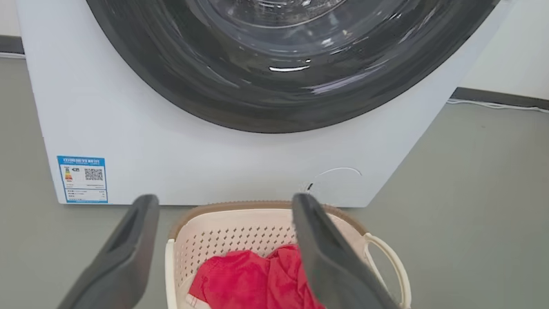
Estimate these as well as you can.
Report the depth value at pixel (480, 160).
(A) 1.843 m
(B) 1.008 m
(B) 1.008 m

Report the depth value at pixel (52, 283).
(A) 0.853 m
(B) 0.468 m
(B) 0.468 m

Report the depth value at pixel (377, 178).
(A) 1.097 m
(B) 0.693 m
(B) 0.693 m

